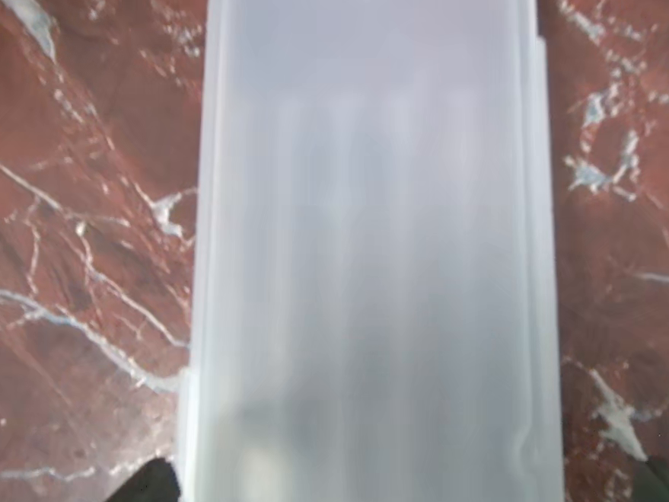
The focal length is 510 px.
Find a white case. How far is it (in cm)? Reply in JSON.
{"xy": [370, 215], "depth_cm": 12.3}
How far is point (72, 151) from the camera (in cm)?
13.6
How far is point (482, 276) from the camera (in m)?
0.117
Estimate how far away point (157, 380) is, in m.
0.125
